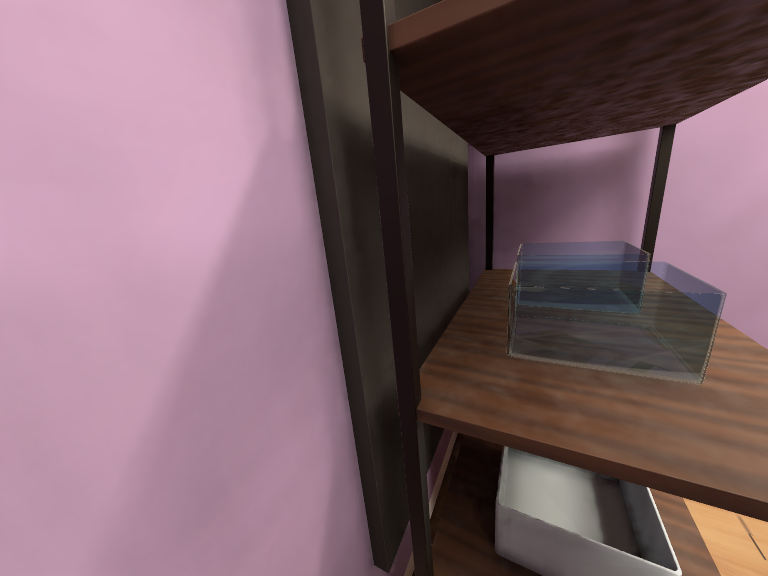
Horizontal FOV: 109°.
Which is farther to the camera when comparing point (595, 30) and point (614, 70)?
point (614, 70)

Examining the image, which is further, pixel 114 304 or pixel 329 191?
pixel 329 191

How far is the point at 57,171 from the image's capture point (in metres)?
0.191

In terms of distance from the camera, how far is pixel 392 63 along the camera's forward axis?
31.3cm

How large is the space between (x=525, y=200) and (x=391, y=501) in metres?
1.181

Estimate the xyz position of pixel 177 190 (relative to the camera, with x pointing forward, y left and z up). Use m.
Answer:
(0.256, 0.193, 0.091)

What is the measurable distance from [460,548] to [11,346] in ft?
2.895

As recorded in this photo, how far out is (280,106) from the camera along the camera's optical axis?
354mm

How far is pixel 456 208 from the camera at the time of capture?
40.47 inches

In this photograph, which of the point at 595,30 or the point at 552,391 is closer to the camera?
the point at 595,30

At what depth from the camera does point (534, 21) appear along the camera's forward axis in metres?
0.277

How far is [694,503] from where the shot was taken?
1015mm

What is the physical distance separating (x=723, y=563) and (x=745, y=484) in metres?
1.100

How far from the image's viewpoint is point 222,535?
311 millimetres

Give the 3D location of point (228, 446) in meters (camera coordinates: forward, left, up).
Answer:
(0.313, 0.177, -0.181)

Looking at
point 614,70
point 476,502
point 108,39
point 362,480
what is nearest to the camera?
point 108,39

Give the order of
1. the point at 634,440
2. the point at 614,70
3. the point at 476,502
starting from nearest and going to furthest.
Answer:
the point at 634,440, the point at 614,70, the point at 476,502

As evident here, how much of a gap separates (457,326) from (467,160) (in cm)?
79.5

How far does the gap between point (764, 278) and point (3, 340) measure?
1700 mm

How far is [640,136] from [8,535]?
1552mm

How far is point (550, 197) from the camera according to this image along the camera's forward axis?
3.715ft

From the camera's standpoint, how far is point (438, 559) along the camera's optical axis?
2.136ft

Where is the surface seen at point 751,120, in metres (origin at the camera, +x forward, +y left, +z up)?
(0.842, -1.129, 0.515)
